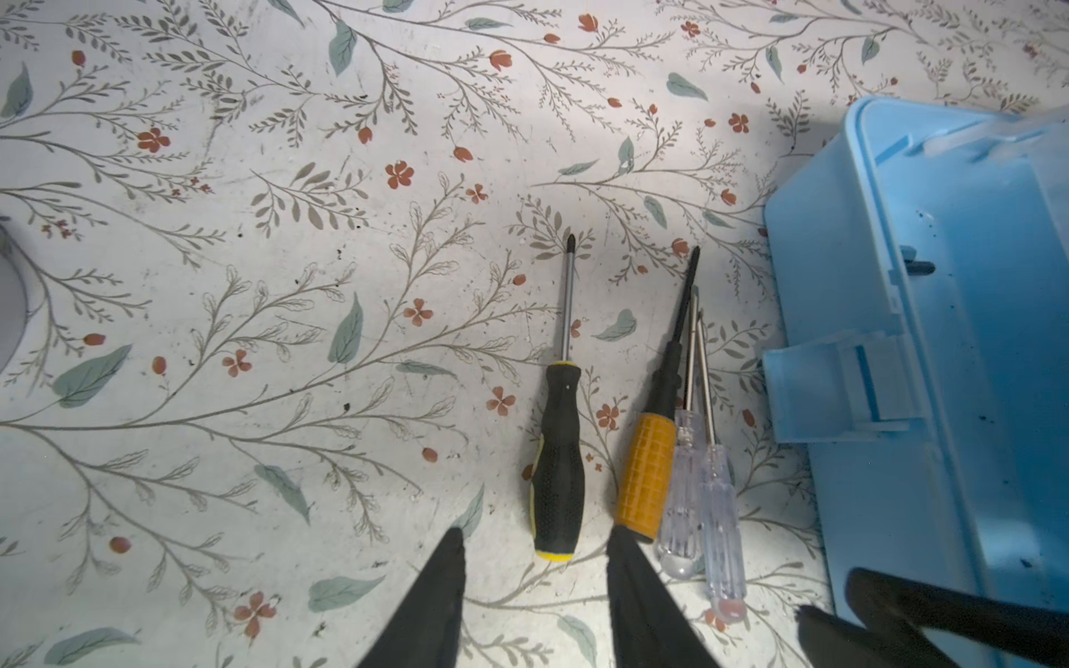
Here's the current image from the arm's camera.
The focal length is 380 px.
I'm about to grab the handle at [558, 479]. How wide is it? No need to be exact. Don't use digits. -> two centimetres
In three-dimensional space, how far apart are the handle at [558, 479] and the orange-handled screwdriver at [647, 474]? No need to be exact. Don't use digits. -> four centimetres
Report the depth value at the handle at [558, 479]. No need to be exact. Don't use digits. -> seventeen centimetres
